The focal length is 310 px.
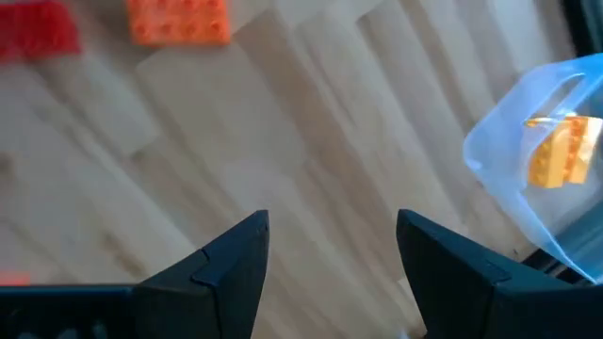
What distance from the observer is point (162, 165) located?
0.803ft

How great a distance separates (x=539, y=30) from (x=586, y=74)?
0.07 meters

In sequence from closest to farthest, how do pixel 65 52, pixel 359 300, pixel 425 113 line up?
pixel 65 52 < pixel 425 113 < pixel 359 300

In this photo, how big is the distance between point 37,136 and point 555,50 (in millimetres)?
458

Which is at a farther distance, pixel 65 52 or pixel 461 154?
pixel 461 154

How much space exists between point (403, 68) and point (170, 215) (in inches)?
9.37

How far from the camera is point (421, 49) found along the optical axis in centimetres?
26.8

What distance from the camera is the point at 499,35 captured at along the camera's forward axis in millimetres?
281

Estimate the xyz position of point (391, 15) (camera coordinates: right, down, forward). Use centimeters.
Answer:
(7.2, -13.1, 25.6)

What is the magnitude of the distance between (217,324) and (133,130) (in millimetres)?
217

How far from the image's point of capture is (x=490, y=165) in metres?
0.31

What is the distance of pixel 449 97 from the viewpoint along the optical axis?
285 millimetres

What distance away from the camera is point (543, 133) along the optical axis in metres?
0.29

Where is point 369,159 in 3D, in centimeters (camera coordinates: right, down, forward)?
(5.8, -1.0, 28.2)

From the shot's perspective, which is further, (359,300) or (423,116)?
(359,300)

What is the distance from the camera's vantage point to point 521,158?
31.8cm

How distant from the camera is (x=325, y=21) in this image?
0.805 feet

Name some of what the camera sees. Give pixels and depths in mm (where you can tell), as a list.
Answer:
- yellow brick (563, 149): 286 mm
- clear tub (537, 161)
